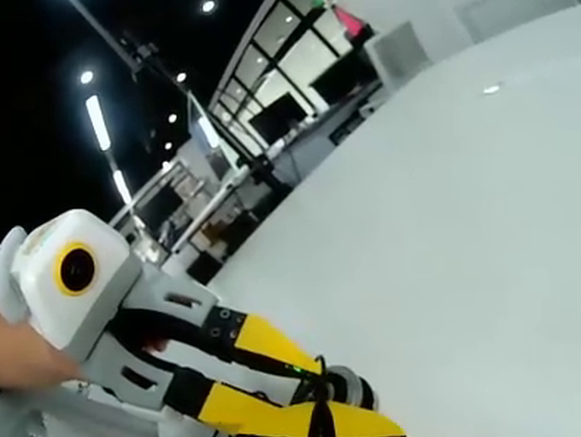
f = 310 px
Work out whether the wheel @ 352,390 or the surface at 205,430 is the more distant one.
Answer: The surface at 205,430.
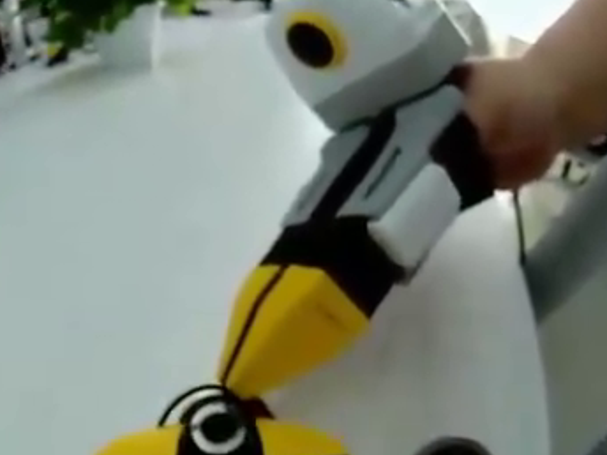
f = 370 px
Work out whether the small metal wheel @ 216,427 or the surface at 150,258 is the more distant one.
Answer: The surface at 150,258.
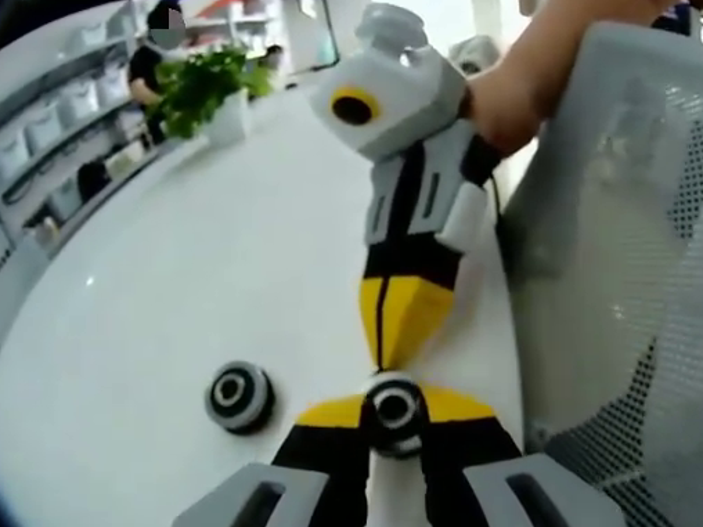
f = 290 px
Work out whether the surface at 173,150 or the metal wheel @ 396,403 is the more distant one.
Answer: The surface at 173,150.
